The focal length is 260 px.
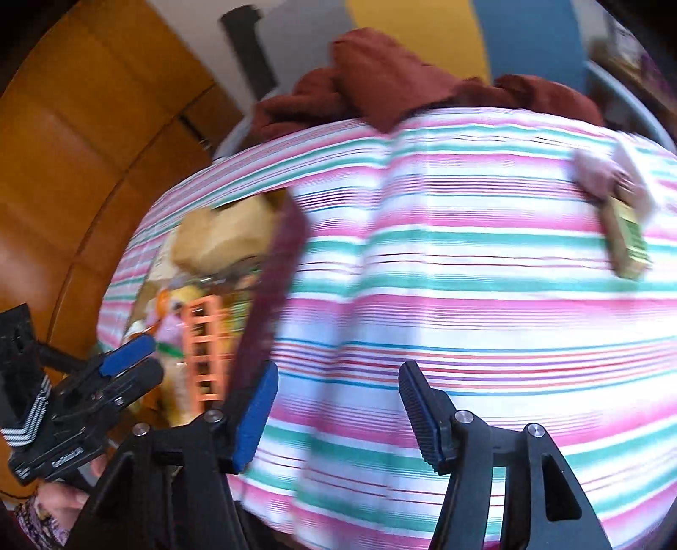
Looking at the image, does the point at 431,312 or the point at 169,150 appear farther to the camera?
the point at 169,150

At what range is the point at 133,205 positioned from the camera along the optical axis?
737 mm

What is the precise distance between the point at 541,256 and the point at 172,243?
439 mm

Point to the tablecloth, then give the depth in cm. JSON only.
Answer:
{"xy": [466, 254], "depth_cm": 19.0}

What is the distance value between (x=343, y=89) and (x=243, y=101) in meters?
1.13

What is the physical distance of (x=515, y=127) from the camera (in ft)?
0.73

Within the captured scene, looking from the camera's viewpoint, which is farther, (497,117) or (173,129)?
(173,129)

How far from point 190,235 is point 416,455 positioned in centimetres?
30.0

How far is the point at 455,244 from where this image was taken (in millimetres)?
196

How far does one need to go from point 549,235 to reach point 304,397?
9.87 inches

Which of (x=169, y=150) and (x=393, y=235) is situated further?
(x=169, y=150)

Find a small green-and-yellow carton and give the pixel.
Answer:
(626, 237)

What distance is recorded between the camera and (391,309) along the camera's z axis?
19.3 cm

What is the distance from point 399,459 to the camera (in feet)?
0.47

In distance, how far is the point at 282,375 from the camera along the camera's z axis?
211 millimetres

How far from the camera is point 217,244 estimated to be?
22.7 cm

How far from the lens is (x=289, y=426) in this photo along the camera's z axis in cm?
19.0

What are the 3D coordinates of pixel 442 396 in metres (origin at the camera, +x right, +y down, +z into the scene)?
(0.040, 0.037, 0.087)

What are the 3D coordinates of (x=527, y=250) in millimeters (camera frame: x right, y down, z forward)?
(155, -38, 170)
